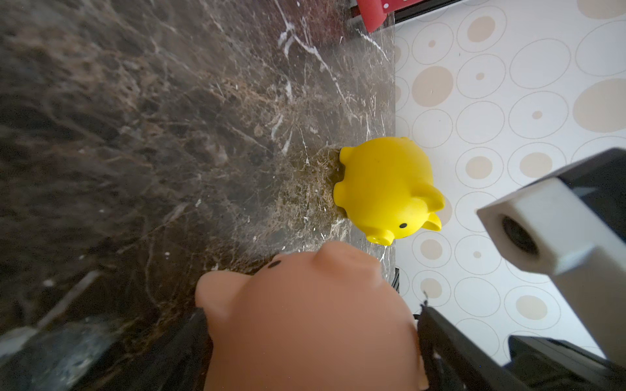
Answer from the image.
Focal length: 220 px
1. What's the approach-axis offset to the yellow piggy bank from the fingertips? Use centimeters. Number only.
13.1
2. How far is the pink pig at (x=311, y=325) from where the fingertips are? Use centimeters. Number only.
1.9
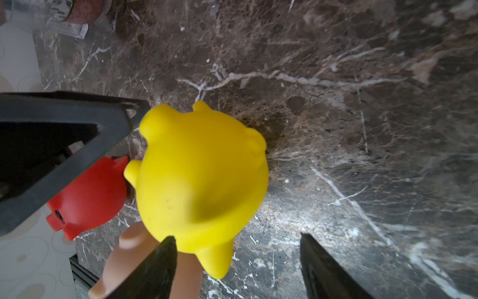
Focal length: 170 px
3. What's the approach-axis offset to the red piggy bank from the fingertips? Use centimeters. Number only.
12.3
